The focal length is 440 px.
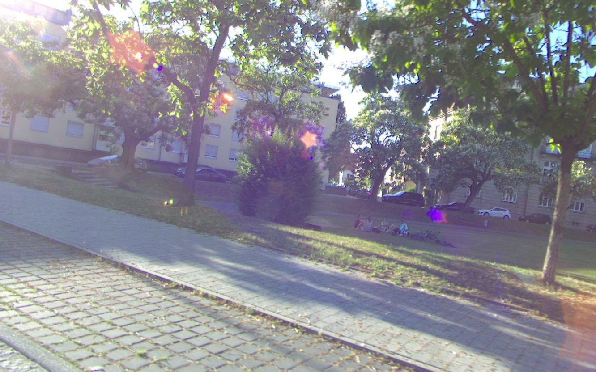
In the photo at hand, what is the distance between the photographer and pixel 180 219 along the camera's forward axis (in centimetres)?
1037

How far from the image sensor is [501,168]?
1476 inches

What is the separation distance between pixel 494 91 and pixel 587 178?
143ft

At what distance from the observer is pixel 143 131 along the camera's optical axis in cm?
2839

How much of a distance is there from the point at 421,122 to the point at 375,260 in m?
2.48

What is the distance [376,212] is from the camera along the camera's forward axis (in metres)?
38.0

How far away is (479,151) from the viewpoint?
119ft

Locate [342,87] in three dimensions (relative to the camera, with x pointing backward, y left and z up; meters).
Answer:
(-5.88, -0.61, 1.27)

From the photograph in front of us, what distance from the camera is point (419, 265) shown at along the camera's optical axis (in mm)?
7411

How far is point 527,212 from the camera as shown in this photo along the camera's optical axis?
194 ft

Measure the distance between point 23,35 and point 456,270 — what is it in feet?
60.8

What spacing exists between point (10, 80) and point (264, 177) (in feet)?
34.6

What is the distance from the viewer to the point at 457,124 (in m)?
41.0

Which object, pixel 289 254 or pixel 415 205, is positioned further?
pixel 415 205

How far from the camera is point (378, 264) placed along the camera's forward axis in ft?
24.2

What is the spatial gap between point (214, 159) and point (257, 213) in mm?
48144

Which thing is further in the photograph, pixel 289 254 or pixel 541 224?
pixel 541 224

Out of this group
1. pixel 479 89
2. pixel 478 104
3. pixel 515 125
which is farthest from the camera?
pixel 515 125

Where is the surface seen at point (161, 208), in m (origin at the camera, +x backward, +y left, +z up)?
(-11.75, 3.43, -0.55)

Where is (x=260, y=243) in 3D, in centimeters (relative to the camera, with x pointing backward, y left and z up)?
(-860, 70, -106)

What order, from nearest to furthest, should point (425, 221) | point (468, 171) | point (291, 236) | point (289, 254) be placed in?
point (289, 254), point (291, 236), point (425, 221), point (468, 171)

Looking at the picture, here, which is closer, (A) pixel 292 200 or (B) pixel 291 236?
(B) pixel 291 236

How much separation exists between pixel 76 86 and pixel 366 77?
53.6 feet
